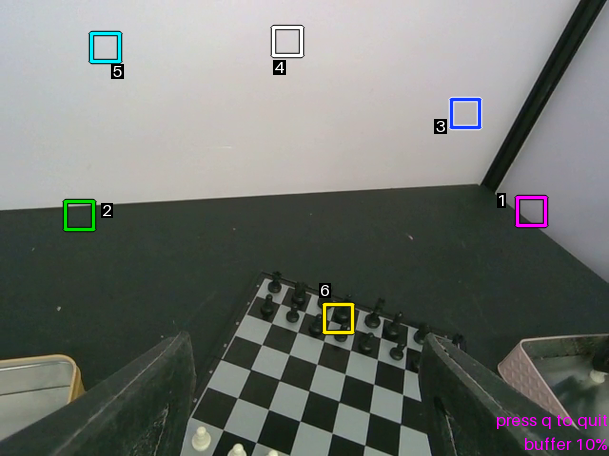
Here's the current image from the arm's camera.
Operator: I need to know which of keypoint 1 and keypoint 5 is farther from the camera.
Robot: keypoint 1
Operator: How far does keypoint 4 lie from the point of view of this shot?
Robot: 0.534m
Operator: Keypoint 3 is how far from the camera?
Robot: 0.742m
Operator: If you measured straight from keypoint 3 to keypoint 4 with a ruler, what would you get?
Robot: 0.405m
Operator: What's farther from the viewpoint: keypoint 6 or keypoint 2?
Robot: keypoint 2
